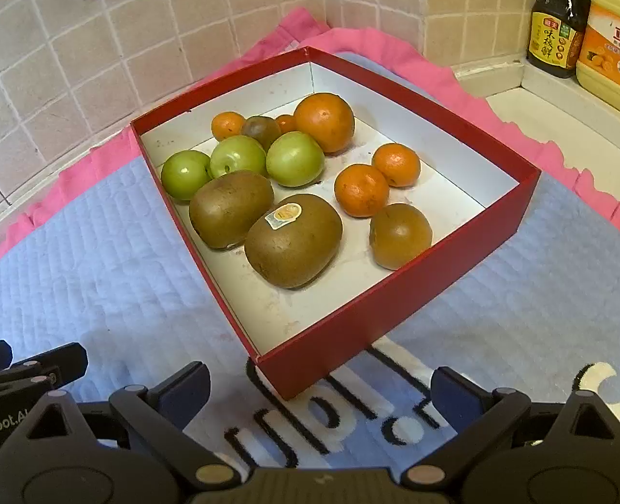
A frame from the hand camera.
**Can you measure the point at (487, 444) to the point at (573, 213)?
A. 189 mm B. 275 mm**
B

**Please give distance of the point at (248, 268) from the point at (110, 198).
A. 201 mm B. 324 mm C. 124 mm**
A

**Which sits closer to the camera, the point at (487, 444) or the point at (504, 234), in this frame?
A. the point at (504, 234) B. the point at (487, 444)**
B

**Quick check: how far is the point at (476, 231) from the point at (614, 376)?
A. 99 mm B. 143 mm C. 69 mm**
B

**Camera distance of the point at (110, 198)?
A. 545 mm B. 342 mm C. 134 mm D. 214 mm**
B

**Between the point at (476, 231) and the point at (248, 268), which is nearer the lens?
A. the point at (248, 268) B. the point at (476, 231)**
B

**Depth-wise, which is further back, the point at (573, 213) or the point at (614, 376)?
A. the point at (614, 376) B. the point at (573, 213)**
B

